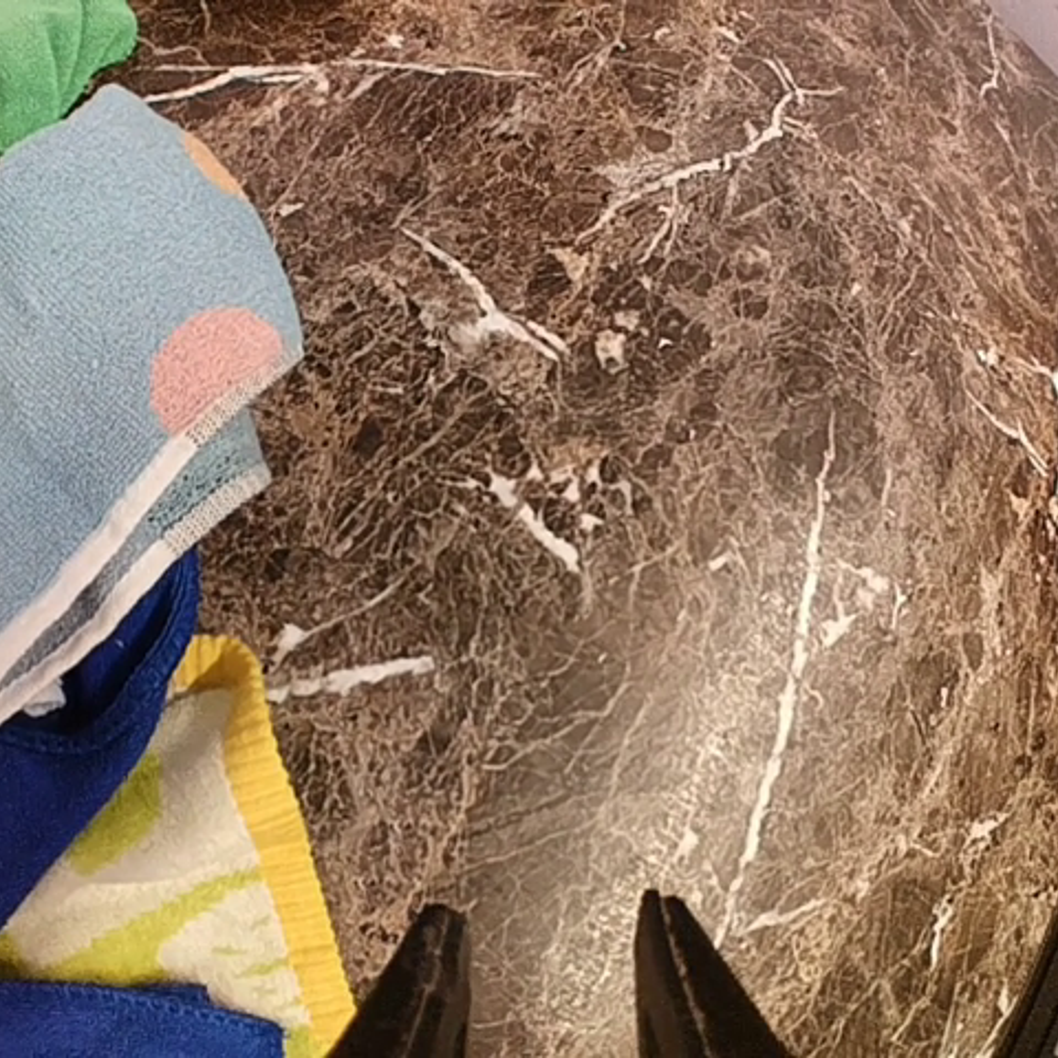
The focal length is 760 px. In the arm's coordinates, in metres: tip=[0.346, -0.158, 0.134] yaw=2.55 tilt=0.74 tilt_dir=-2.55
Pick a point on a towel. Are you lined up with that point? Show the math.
Towel: pixel (190, 887)
Going straight down, the gripper lands at: (412, 826)
Error right in the picture ≈ -0.062 m
Error up in the picture ≈ -0.017 m
Picture right, in the arm's axes = (cos(yaw), sin(yaw)) = (cos(2.55), sin(2.55)) = (-0.830, 0.558)
Picture up, in the arm's axes = (-sin(yaw), cos(yaw)) = (-0.558, -0.830)
Move = error right × picture right + error up × picture up = -0.062 × (-0.830, 0.558) + (-0.017) × (-0.558, -0.830) = (0.061, -0.020) m
New position = tip + move = (0.346, -0.158) + (0.061, -0.020) = (0.407, -0.178) m
Distance to move = √(0.061² + (-0.020)²) = 0.064 m
Lined up (within 0.02 m)? 0.064 ≥ 0.02, so no
